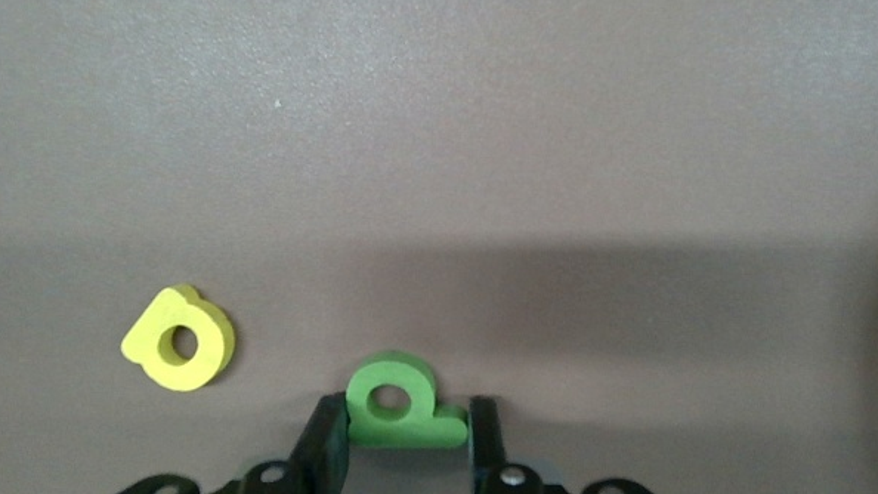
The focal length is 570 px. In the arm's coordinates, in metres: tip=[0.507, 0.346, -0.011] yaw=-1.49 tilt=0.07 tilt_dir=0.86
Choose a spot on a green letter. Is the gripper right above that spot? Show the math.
Green letter: pixel (392, 401)
Where the gripper would land: (411, 432)
Offset right in the picture ~ -0.004 m
Offset up in the picture ~ 0.010 m
Picture right, in the arm's axes = (cos(yaw), sin(yaw)) = (cos(-1.49), sin(-1.49)) = (0.081, -0.997)
Picture up, in the arm's axes = (-sin(yaw), cos(yaw)) = (0.997, 0.081)
Move = offset right * picture right + offset up * picture up = -0.004 * (0.081, -0.997) + 0.010 * (0.997, 0.081) = (0.010, 0.005) m
Target = tip + move = (0.507, 0.346) + (0.010, 0.005) = (0.517, 0.351) m
Length of the move = sqrt(0.010**2 + 0.005**2) = 0.011 m
Lined up (within 0.02 m)? 0.011 < 0.02, so yes
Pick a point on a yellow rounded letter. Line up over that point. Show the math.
Yellow rounded letter: pixel (181, 337)
Where the gripper would land: (411, 432)
Offset right in the picture ~ -0.063 m
Offset up in the picture ~ 0.028 m
Picture right, in the arm's axes = (cos(yaw), sin(yaw)) = (cos(-1.49), sin(-1.49)) = (0.081, -0.997)
Picture up, in the arm's axes = (-sin(yaw), cos(yaw)) = (0.997, 0.081)
Move = offset right * picture right + offset up * picture up = -0.063 * (0.081, -0.997) + 0.028 * (0.997, 0.081) = (0.023, 0.065) m
Target = tip + move = (0.507, 0.346) + (0.023, 0.065) = (0.530, 0.411) m
Length of the move = sqrt(0.023**2 + 0.065**2) = 0.069 m
Lined up already (within 0.02 m)? 0.069 >= 0.02, so no
